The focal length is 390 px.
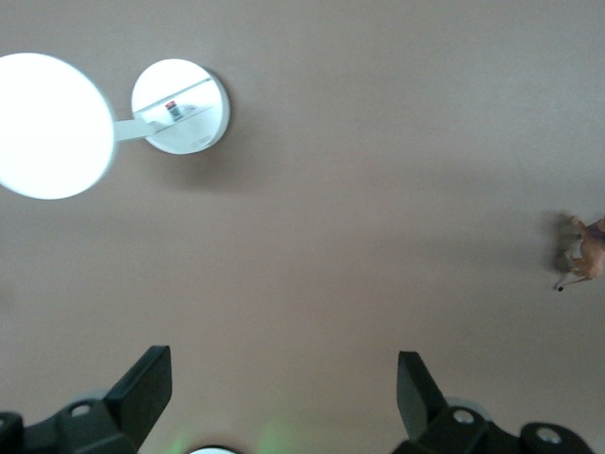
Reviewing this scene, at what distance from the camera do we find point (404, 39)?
48.6 cm

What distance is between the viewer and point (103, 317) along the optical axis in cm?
62.1

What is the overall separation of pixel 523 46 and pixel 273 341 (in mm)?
540

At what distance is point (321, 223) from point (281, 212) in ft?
0.194

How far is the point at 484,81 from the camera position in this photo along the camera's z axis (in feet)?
1.616

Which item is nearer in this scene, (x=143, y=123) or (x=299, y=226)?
(x=143, y=123)

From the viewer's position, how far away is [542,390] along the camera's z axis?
23.79 inches

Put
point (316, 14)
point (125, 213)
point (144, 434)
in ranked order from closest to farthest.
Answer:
point (144, 434) < point (316, 14) < point (125, 213)

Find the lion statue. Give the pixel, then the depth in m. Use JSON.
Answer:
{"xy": [589, 253], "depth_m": 0.494}

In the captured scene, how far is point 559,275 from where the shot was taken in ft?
1.817

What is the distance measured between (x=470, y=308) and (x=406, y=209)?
0.610 ft

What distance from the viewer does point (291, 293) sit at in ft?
1.928

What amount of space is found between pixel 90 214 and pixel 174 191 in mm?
135

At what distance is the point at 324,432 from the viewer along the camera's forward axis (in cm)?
65.2

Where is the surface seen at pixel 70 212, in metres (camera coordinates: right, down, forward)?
(-0.347, -0.022, 0.577)

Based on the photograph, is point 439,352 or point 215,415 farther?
point 215,415

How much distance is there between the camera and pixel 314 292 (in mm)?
585

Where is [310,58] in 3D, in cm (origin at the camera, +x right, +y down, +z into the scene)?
(1.0, -22.0, 49.9)
